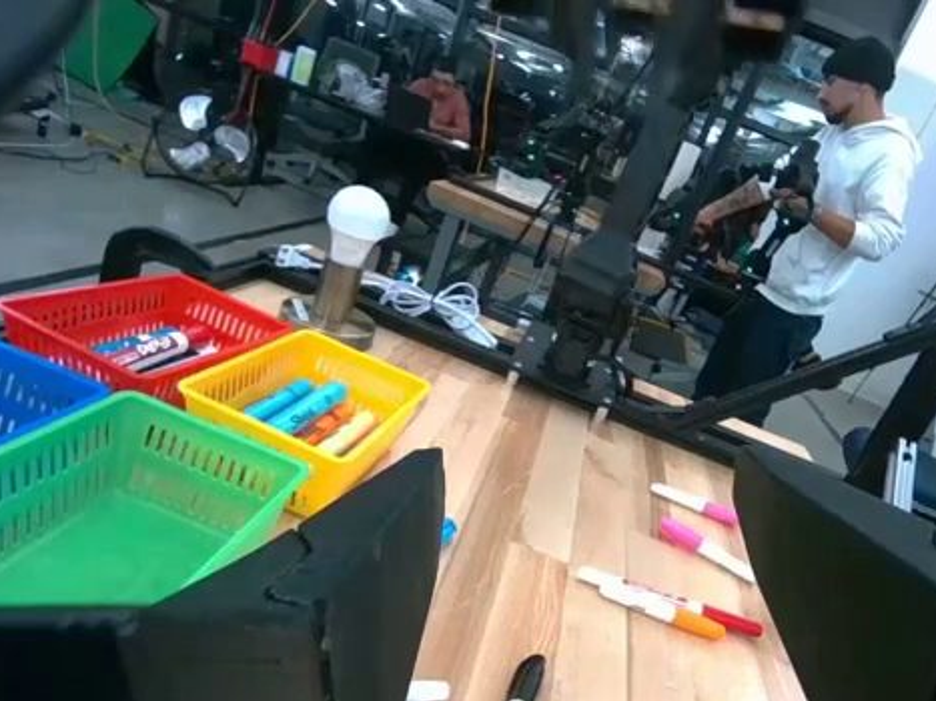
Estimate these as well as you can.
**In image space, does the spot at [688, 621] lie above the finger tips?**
No

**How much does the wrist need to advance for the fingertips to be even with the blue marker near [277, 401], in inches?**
12.8 inches

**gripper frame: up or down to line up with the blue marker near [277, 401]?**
Down

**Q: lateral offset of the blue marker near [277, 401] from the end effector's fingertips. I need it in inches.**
7.7 inches left

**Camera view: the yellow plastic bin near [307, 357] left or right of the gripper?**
Left

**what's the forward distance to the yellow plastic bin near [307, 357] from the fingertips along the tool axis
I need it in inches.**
15.2 inches

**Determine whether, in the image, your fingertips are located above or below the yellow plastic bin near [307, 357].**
Below

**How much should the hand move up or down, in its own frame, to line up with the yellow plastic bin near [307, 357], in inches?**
4.4 inches down

